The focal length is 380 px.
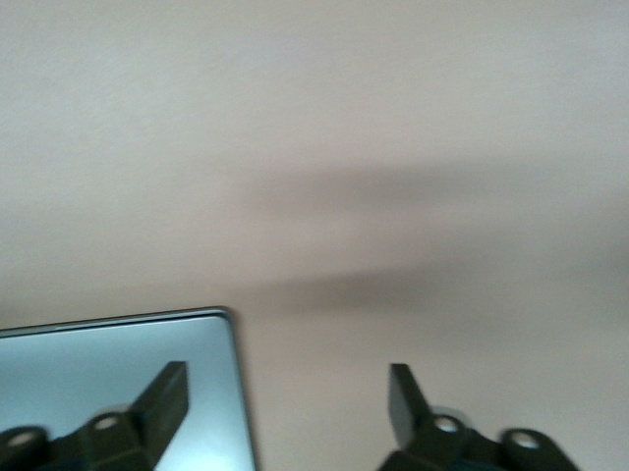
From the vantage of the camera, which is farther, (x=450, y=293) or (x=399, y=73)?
(x=450, y=293)

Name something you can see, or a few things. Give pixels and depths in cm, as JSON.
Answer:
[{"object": "lid", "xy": [108, 364], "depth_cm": 28.7}]

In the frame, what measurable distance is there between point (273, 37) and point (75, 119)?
0.142 m

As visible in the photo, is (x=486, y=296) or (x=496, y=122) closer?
(x=496, y=122)

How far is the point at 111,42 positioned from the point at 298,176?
146 millimetres

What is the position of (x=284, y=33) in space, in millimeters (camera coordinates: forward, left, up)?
(246, 21, 132)

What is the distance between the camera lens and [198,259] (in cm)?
28.0

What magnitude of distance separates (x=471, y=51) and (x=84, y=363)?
0.360 meters

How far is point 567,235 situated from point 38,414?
0.437 metres

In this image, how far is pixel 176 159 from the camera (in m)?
0.261

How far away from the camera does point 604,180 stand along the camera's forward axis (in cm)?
28.8

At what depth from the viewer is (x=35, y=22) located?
0.234 meters

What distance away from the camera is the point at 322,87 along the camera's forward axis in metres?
0.256

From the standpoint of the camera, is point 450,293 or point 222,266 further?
point 450,293

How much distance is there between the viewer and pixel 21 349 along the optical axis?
0.280 meters

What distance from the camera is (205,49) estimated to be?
245 mm

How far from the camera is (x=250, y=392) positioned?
31.1 centimetres

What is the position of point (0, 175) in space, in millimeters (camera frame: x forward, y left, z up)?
(254, 214, 42)
